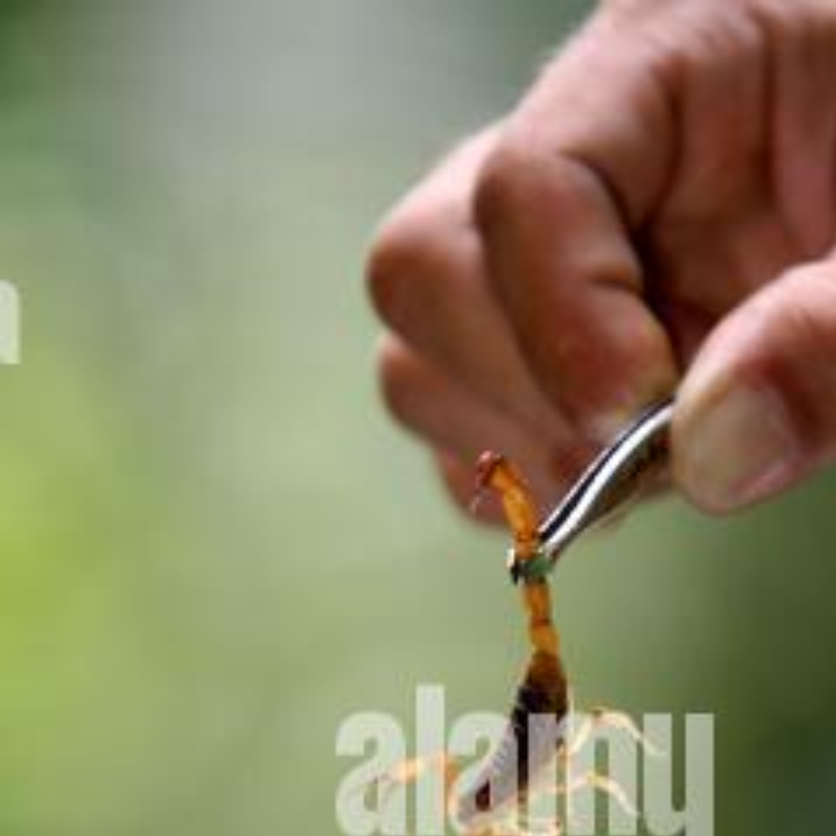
estimated 3D distance, the metal tweezers at column 610, row 484 to the scorpion at column 526, row 725 - 3.2 cm
lens-to-metal tweezers distance - 41.9 cm
